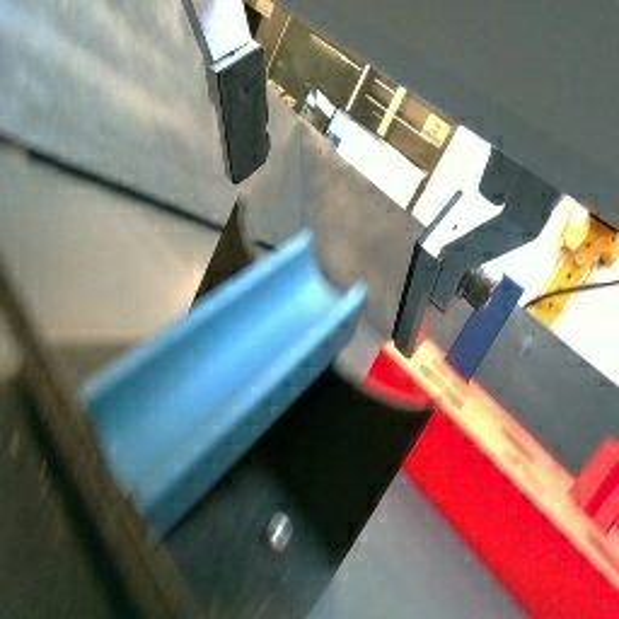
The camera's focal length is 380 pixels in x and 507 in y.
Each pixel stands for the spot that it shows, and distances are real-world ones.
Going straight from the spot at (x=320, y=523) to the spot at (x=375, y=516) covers 0.07 meters.
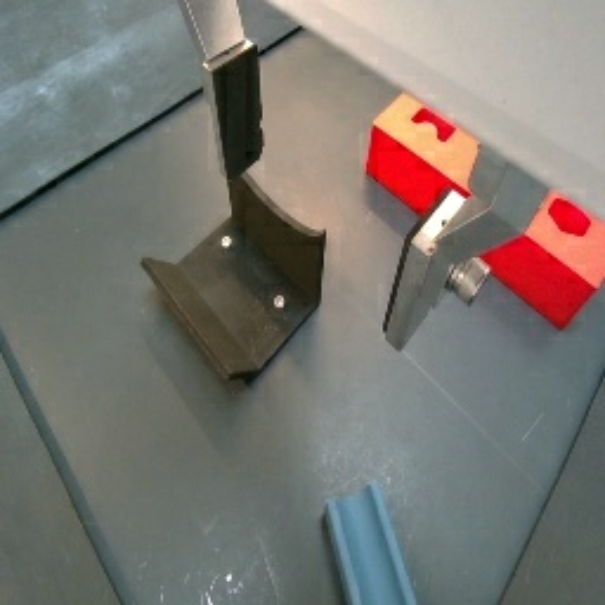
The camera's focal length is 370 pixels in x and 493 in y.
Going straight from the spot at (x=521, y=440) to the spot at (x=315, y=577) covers 0.18 meters.
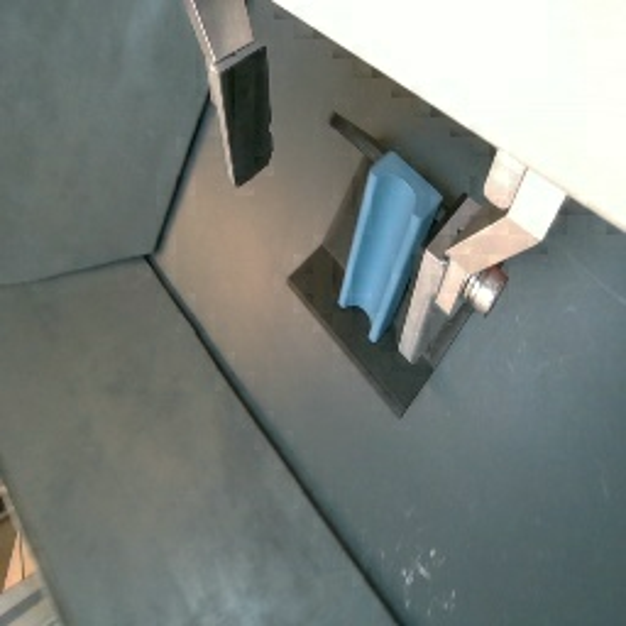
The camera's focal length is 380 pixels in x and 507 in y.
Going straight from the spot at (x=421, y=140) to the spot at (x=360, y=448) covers 0.19 meters.
